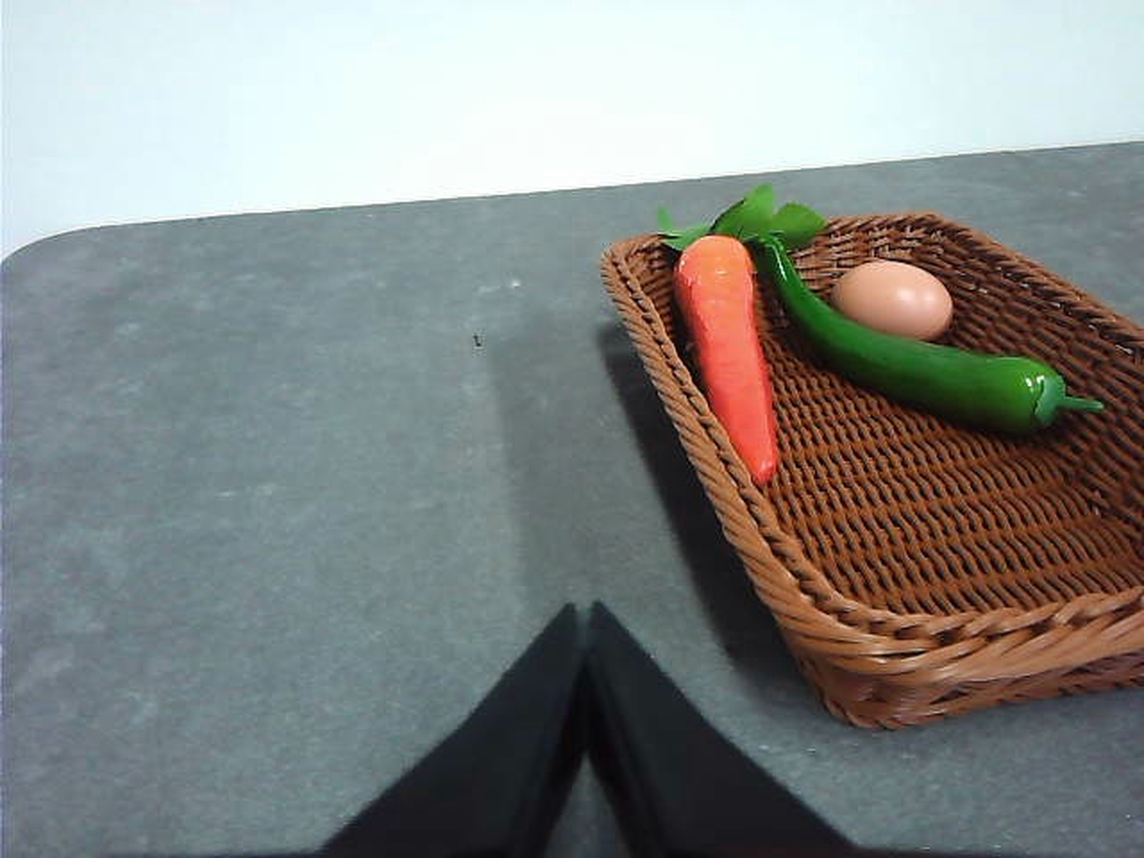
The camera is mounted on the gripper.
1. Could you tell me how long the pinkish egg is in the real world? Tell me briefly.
It's 5.9 centimeters long.
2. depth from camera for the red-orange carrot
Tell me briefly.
About 35.7 centimeters.
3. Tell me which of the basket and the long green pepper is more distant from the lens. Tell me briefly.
It's the long green pepper.
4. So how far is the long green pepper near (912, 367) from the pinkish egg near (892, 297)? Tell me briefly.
Roughly 5.2 centimeters.
